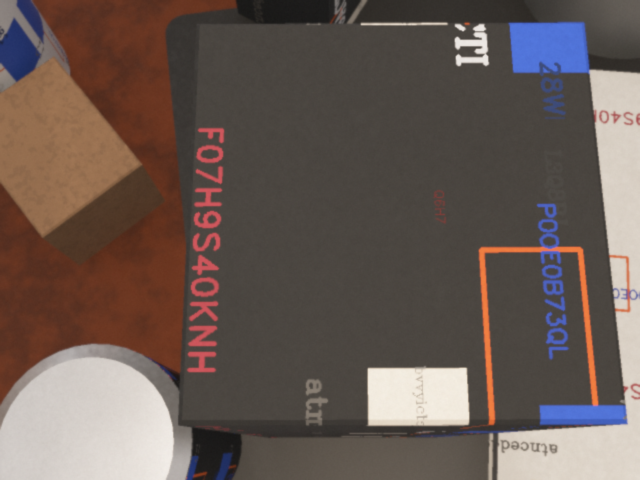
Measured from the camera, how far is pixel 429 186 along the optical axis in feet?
0.424

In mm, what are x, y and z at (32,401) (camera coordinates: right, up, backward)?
(-74, -42, -193)

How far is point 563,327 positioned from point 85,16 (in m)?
0.324

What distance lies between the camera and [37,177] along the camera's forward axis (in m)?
0.301

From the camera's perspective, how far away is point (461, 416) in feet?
0.390

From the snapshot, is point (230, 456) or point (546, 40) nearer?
point (546, 40)

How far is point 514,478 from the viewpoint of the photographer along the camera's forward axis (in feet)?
0.978

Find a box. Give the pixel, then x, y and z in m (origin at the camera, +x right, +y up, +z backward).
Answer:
[69,165], at (-0.101, 0.030, -0.302)

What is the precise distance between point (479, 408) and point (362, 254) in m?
0.031

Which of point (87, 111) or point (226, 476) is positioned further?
point (87, 111)

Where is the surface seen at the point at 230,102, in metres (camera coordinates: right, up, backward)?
(-0.016, 0.025, -0.134)

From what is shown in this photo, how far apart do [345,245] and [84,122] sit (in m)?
0.213

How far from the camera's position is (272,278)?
0.410 feet

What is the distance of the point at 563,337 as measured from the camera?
0.122m

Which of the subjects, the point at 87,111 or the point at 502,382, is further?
the point at 87,111

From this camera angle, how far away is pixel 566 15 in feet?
1.158

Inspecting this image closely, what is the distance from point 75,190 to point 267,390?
20.5 cm

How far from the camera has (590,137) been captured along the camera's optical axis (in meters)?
0.132
